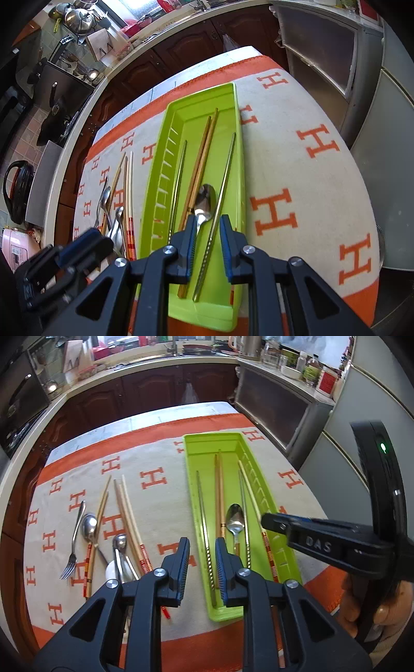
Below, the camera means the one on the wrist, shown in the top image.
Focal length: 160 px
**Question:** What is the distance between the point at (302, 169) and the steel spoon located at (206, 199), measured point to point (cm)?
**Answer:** 12.0

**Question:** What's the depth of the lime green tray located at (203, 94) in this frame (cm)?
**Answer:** 22.4

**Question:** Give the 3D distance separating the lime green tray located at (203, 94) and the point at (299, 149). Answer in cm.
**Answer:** 16.4

